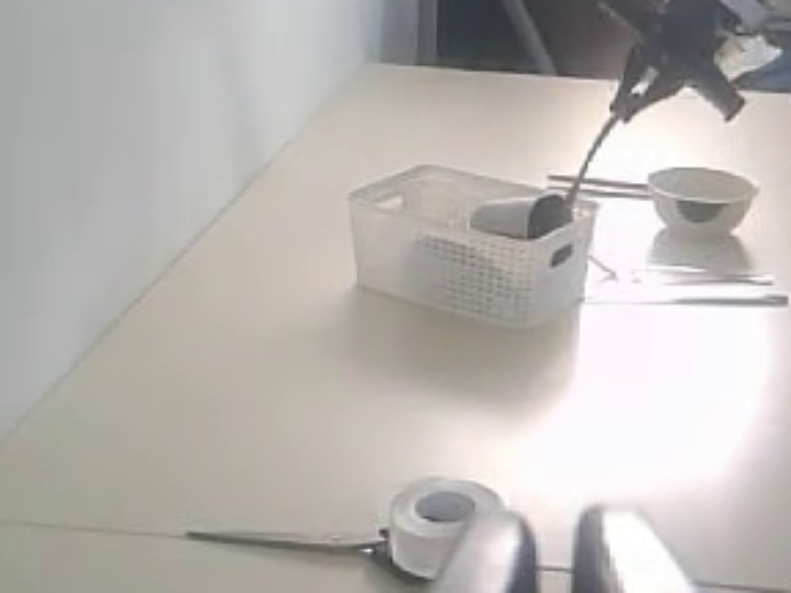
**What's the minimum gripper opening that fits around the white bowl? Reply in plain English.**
The white bowl is roughly 9.4cm across.

